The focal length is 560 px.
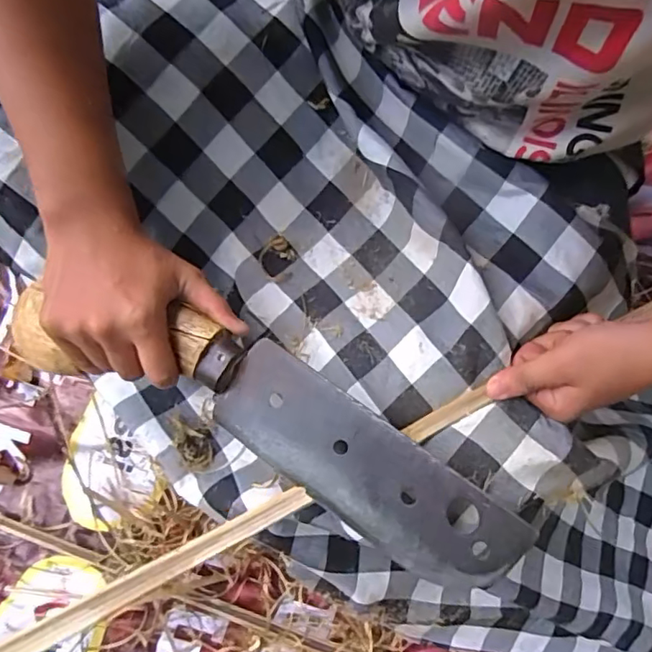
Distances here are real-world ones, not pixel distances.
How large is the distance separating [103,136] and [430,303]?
0.244 m

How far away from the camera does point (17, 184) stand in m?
0.421

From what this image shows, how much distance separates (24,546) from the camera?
0.547 meters

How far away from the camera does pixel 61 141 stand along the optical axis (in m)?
0.357

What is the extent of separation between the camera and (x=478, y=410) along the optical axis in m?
0.374

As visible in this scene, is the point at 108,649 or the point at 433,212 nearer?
the point at 433,212

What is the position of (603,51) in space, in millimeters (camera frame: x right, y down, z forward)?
(146, -144, 283)

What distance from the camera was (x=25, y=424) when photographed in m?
0.569

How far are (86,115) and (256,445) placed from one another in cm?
23.5

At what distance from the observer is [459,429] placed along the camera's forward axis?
371 millimetres

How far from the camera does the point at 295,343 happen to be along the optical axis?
0.433 meters

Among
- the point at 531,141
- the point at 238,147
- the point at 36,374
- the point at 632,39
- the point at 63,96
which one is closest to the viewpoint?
the point at 632,39

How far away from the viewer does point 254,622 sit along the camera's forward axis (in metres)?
0.513

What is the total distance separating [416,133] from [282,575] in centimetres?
41.0

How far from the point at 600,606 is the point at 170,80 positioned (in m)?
0.547

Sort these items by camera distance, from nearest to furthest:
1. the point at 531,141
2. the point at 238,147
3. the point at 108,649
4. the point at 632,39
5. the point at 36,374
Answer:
the point at 632,39 < the point at 531,141 < the point at 238,147 < the point at 108,649 < the point at 36,374

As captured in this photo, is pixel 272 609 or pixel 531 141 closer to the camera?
pixel 531 141

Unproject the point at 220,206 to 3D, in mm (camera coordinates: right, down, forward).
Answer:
(-85, -98, 471)

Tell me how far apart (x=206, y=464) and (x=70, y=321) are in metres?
0.178

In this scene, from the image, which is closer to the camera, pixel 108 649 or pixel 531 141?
pixel 531 141

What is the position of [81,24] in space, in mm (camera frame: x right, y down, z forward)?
(-150, -187, 363)

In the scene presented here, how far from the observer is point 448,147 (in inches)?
16.18

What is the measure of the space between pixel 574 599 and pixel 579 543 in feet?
0.142
